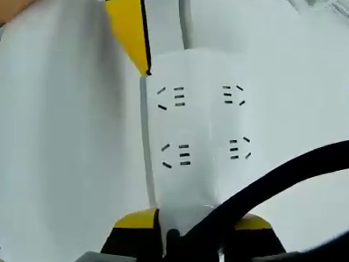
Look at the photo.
Prompt: Between the strip at (181,104) and the charger at (195,212), what's the distance in m?
Response: approx 0.087m

Prompt: depth of the surface at (294,205)
(in m)
Response: Its depth is about 0.171m.

Prompt: how far away is the surface at (110,137) from the camera in this shot
(in m)
Response: The surface at (110,137) sits about 0.167m away.

